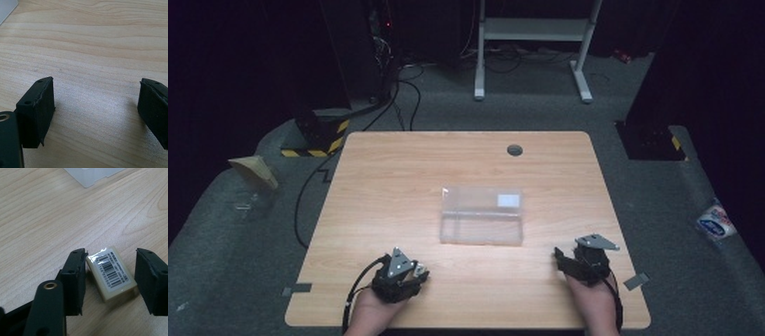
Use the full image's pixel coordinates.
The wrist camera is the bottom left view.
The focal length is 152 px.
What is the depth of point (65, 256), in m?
0.119
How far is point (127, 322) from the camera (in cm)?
9.6
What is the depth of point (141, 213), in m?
0.138
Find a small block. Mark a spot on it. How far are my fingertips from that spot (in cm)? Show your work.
Where the fingertips would meet: pixel (109, 260), depth ≈ 11.2 cm
Small block: pixel (112, 273), depth ≈ 9.5 cm
Forward = object depth − fingertip depth = 9.5 − 11.2 = -1.7 cm
Right of the fingertips ≈ 0.0 cm
Down from the fingertips ≈ 0.7 cm
Distance = √(forward² + right² + down²) = √((-1.7)² + 0.0² + 0.7²) = 1.8 cm
